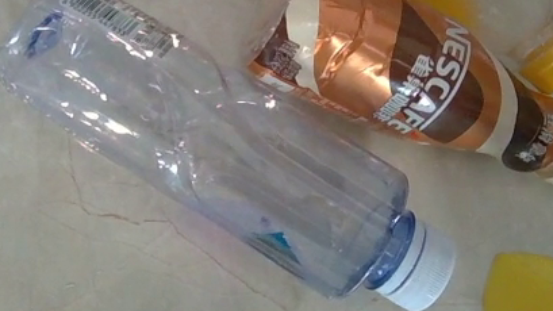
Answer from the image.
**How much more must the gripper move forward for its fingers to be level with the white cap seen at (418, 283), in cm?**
about 6.8 centimeters

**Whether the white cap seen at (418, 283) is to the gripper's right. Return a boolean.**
true

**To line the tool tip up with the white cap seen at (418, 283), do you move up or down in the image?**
down

